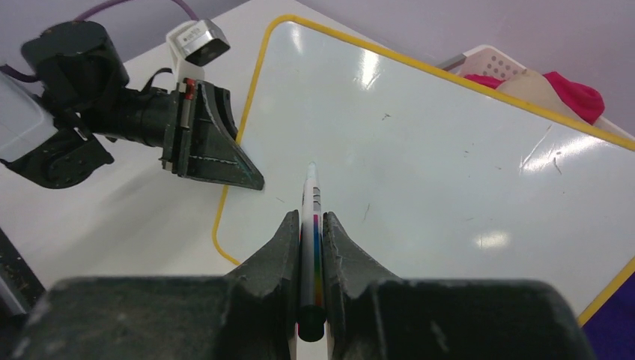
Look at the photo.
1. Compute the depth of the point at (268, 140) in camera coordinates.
The camera sees the point at (268, 140) at a depth of 12.9 in.
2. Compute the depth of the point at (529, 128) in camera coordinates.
The camera sees the point at (529, 128) at a depth of 9.1 in.
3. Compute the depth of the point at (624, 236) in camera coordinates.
The camera sees the point at (624, 236) at a depth of 8.7 in.
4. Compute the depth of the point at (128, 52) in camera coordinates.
The camera sees the point at (128, 52) at a depth of 25.8 in.
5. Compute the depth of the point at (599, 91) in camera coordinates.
The camera sees the point at (599, 91) at a depth of 19.8 in.
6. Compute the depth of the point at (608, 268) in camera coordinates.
The camera sees the point at (608, 268) at a depth of 9.0 in.
